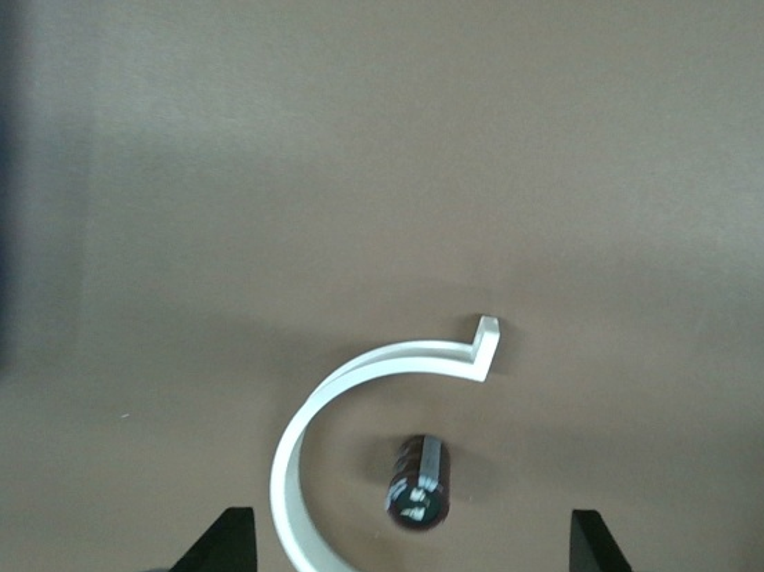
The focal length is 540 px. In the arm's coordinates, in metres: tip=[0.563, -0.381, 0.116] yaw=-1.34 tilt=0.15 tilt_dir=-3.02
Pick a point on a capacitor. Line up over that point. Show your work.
Capacitor: at (419, 487)
Going straight down, the gripper lands at: (430, 403)
Gap right in the picture ≈ -0.004 m
Gap up in the picture ≈ -0.024 m
Picture right, in the arm's axes = (cos(yaw), sin(yaw)) = (cos(-1.34), sin(-1.34)) = (0.229, -0.973)
Picture up, in the arm's axes = (-sin(yaw), cos(yaw)) = (0.973, 0.229)
Move = gap right · picture right + gap up · picture up = -0.004 · (0.229, -0.973) + (-0.024) · (0.973, 0.229) = (-0.024, -0.002) m
Goal = tip + move = (0.563, -0.381) + (-0.024, -0.002) = (0.539, -0.383) m
Distance to move = √((-0.024)² + (-0.002)²) = 0.024 m
Lined up to begin with (within 0.02 m)? 0.024 ≥ 0.02, so no
